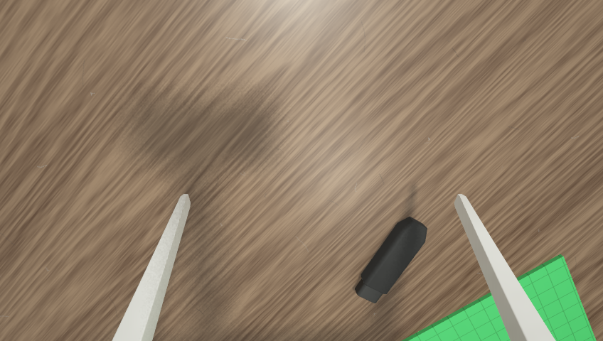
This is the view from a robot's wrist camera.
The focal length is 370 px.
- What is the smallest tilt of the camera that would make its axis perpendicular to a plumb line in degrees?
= 71
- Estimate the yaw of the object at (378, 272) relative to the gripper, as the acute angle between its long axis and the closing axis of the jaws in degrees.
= 59
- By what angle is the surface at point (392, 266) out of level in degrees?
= 0
